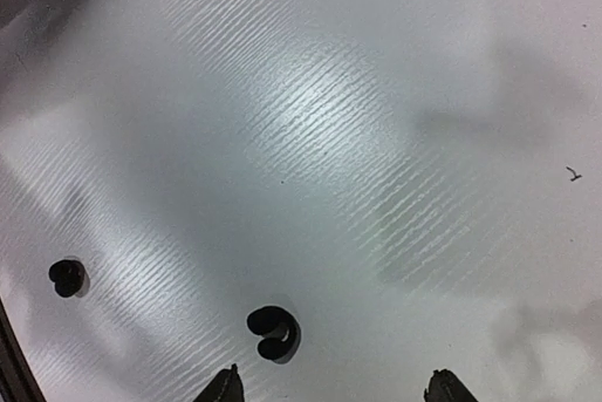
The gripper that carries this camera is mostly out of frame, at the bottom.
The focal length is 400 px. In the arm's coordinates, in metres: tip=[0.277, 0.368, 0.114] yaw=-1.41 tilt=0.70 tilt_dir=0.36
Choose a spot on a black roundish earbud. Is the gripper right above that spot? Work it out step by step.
Black roundish earbud: at (269, 321)
Going straight down, the gripper lands at: (370, 341)
Offset right in the image ≈ -0.049 m
Offset up in the image ≈ 0.009 m
Image right, in the arm's axes = (cos(yaw), sin(yaw)) = (cos(-1.41), sin(-1.41)) = (0.160, -0.987)
Image up, in the arm's axes = (-sin(yaw), cos(yaw)) = (0.987, 0.160)
Move = offset right × image right + offset up × image up = -0.049 × (0.160, -0.987) + 0.009 × (0.987, 0.160) = (0.001, 0.050) m
Goal = tip + move = (0.277, 0.368) + (0.001, 0.050) = (0.278, 0.418) m
Distance to move = √(0.001² + 0.050²) = 0.050 m
Lined up (within 0.02 m)? 0.050 ≥ 0.02, so no
